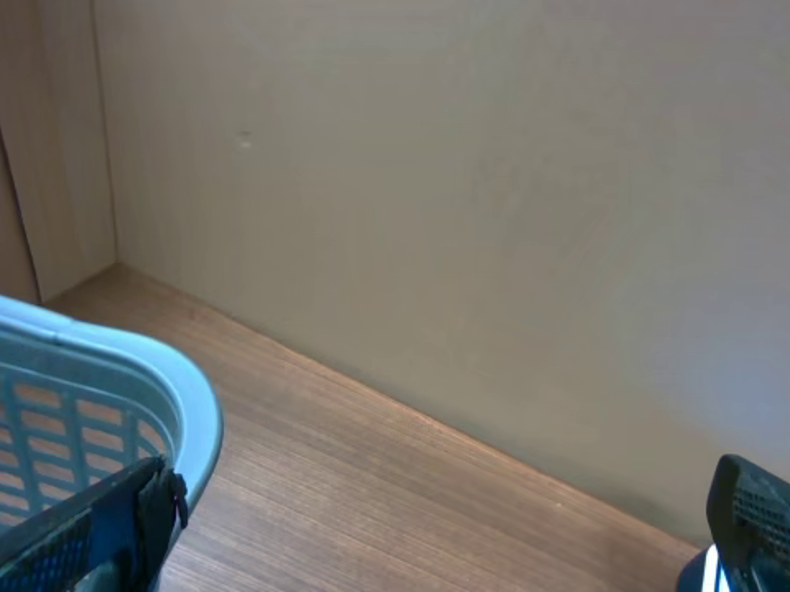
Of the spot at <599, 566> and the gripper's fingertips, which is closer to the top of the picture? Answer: The gripper's fingertips.
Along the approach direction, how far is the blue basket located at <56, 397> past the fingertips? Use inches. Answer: 6.9 in.
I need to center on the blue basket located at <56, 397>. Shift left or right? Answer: Left.
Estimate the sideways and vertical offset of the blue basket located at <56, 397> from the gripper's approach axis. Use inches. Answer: 8.7 in left; 4.4 in down.
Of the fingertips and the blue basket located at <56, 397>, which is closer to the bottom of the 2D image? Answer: The fingertips.
